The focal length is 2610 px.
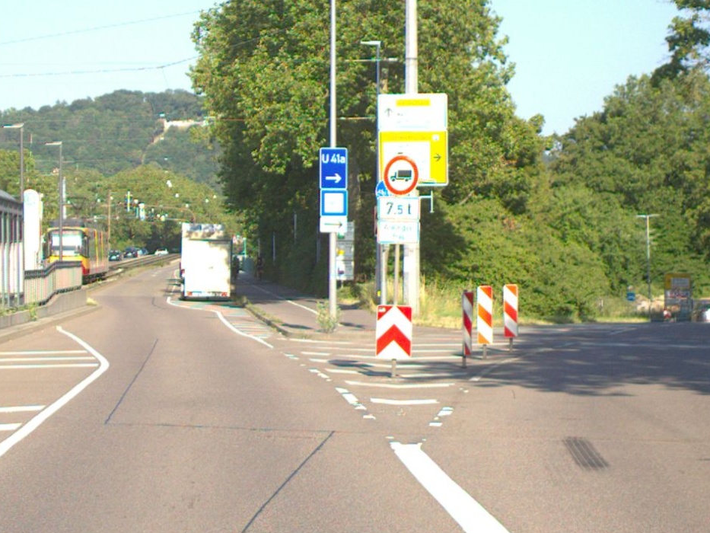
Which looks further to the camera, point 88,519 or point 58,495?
point 58,495

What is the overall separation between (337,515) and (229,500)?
1047 millimetres

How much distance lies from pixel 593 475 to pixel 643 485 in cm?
83

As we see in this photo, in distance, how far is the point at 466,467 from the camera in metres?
21.2

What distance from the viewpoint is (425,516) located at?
16.8 metres

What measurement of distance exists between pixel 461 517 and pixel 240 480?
3108 mm

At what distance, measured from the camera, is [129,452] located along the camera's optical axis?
2214cm

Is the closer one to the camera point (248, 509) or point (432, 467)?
point (248, 509)

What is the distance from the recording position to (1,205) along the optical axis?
2002 inches

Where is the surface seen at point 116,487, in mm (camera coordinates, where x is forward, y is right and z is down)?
(18667, -1710, 1575)

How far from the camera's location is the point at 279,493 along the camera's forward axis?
18.4m

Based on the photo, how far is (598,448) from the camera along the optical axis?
23731 millimetres

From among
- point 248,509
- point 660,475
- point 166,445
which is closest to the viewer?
point 248,509

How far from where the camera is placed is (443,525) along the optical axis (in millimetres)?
16258

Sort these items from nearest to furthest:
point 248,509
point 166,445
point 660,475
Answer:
point 248,509
point 660,475
point 166,445

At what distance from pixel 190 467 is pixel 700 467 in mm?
4290

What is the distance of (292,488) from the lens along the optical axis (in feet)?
62.2

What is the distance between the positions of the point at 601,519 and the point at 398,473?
359cm

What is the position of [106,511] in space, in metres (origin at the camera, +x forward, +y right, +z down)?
(16.73, -1.60, 1.56)

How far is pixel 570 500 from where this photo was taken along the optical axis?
1826cm

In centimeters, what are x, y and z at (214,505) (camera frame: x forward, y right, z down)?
(1737, -94, 158)

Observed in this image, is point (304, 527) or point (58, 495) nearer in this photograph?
point (304, 527)

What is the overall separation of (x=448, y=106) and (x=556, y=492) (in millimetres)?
58157
